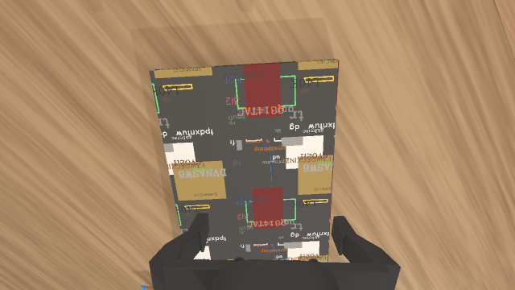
Getting the TCP in line with the book takes 1.3 cm to the left and 2.8 cm up.
The sideways correction needed to align the end effector with the spot at (101,236) is 15.9 cm to the left.
The remaining forward travel before the fingers are even with the book is 4.9 cm.
The gripper-frame move from the fingertips to the spot at (339,119) is 5.7 cm to the right, 5.4 cm up and 6.2 cm forward.
The sideways correction needed to align the end effector with the spot at (331,64) is 4.3 cm to the right.
